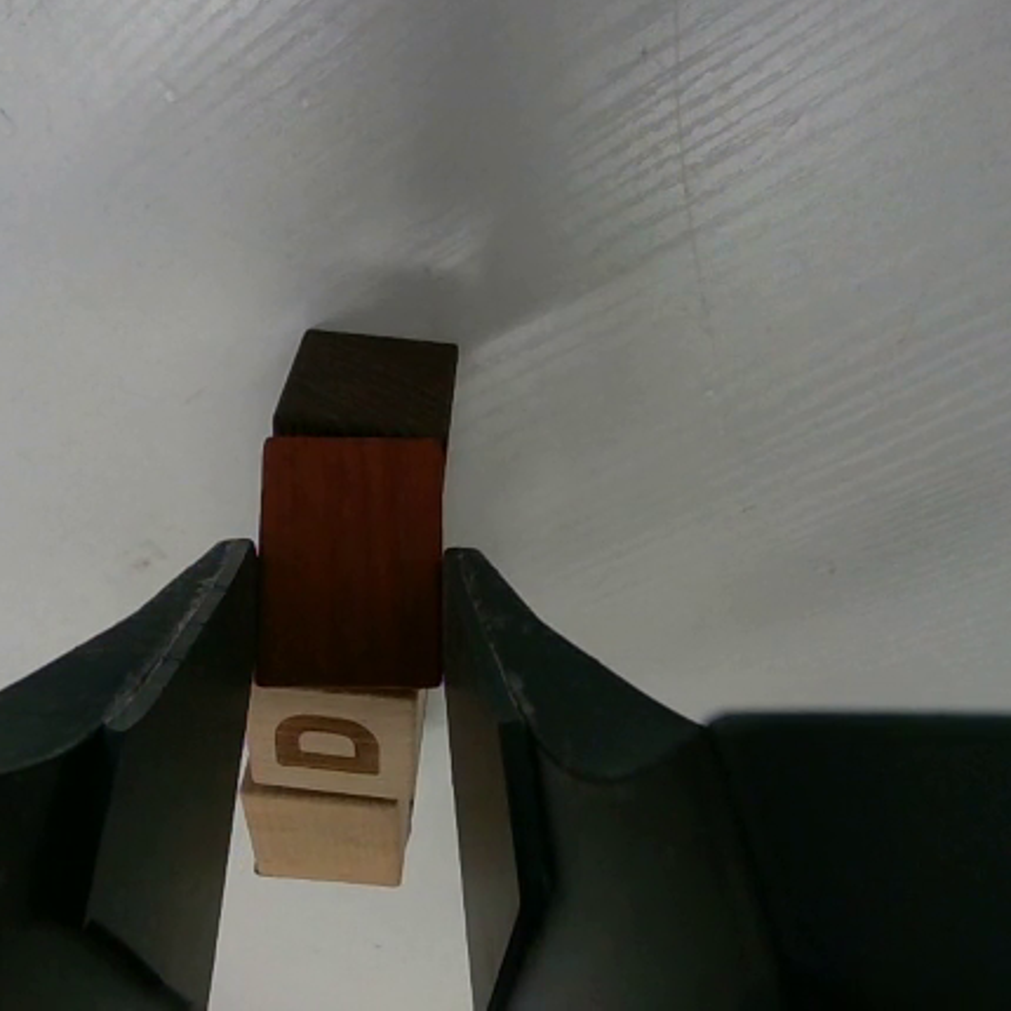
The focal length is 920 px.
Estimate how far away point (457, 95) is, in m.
0.145
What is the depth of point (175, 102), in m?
0.151
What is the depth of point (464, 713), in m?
0.110
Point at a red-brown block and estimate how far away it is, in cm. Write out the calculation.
Location: (351, 506)
Opposite edges: (349, 685), (351, 438)
Size in pixels = sqrt((351 - 349)^2 + (685 - 438)^2) = 247 px
Physical size: about 3.8 cm
Distance = focal length * physical size / size in pixels = 920 * 3.8 / 247 = 14.2 cm
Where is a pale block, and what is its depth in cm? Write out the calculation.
Location: (313, 835)
Opposite edges: (247, 823), (402, 848)
Size in pixels = sqrt((402 - 247)^2 + (848 - 823)^2) = 157 px
Physical size: about 2.9 cm
Distance = focal length * physical size / size in pixels = 920 * 2.9 / 157 = 17.0 cm
